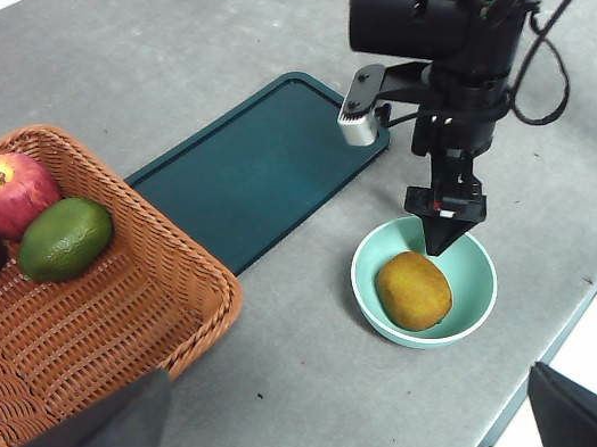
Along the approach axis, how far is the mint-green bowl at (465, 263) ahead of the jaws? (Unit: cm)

33.1 cm

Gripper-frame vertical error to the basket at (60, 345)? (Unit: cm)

14.9 cm down

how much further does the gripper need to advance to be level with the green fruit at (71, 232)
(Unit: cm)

30.4 cm

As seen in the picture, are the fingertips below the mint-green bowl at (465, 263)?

yes

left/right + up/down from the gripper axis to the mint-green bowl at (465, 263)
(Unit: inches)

4.0 in to the right and 3.9 in down

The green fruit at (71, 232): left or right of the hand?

left

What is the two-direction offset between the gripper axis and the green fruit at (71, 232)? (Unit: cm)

23.3 cm to the left and 6.2 cm down

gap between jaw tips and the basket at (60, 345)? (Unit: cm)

39.3 cm

